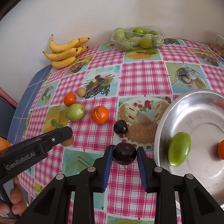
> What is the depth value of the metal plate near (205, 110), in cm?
Around 15.7cm
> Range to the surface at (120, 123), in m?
Around 0.188m
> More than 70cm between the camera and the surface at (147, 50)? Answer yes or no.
No
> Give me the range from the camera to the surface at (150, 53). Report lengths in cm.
Around 29.0cm
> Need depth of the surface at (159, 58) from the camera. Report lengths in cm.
Around 26.8cm
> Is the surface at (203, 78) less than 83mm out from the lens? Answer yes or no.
No
